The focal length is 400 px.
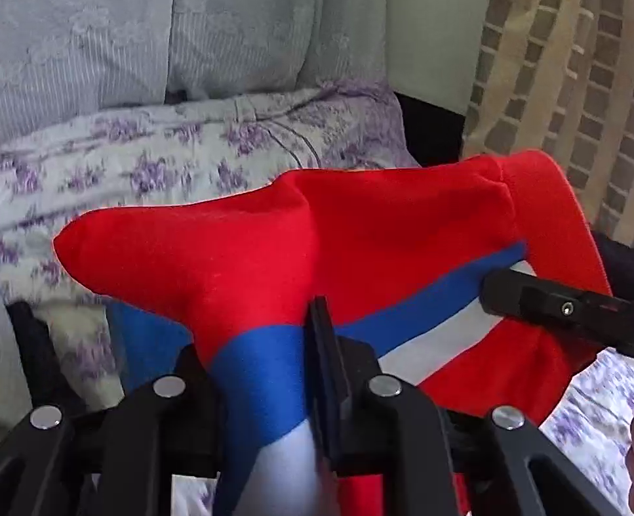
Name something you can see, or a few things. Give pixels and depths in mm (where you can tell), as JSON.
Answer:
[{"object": "checked curtain", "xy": [576, 9], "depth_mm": 365}, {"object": "folded red pants", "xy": [347, 252]}]

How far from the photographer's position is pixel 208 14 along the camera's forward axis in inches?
18.18

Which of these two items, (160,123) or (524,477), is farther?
(160,123)

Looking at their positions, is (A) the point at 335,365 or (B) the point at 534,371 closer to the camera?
(A) the point at 335,365

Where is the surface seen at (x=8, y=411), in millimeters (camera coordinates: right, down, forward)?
(-171, 95, 168)

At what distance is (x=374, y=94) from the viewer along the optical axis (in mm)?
701

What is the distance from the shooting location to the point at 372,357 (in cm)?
9.7

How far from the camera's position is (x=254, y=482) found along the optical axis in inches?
2.79

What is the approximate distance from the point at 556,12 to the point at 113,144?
61.9 centimetres

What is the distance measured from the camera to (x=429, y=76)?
739 mm

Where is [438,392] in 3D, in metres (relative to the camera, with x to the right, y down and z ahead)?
(0.050, 0.055, 0.152)

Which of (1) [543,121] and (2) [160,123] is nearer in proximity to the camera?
(1) [543,121]

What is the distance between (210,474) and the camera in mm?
69

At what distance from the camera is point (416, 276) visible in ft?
0.524

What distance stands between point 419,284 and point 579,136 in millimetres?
578

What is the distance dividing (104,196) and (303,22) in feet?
1.428

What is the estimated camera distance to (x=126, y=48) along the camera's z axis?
417mm

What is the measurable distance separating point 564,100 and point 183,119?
528 mm
